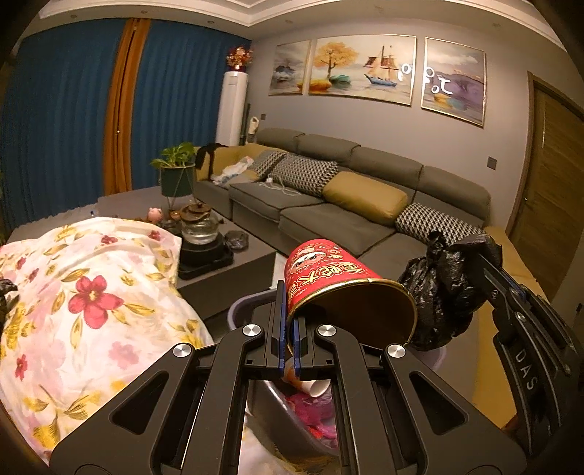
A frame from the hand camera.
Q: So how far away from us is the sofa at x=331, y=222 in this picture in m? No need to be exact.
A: The distance from the camera to the sofa at x=331, y=222 comes out to 1.4 meters.
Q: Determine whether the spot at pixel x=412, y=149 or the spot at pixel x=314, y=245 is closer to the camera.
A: Out of the spot at pixel x=412, y=149 and the spot at pixel x=314, y=245, closest to the camera is the spot at pixel x=314, y=245.
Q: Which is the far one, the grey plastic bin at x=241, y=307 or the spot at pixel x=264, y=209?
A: Of the grey plastic bin at x=241, y=307 and the spot at pixel x=264, y=209, the more remote from the camera is the spot at pixel x=264, y=209.
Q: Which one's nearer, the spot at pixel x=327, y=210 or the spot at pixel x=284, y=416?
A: Between the spot at pixel x=327, y=210 and the spot at pixel x=284, y=416, the one more in the foreground is the spot at pixel x=284, y=416.
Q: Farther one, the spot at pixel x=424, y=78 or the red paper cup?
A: Of the two, the spot at pixel x=424, y=78 and the red paper cup, the farther is the spot at pixel x=424, y=78.
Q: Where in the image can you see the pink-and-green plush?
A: The camera can't see the pink-and-green plush from here.
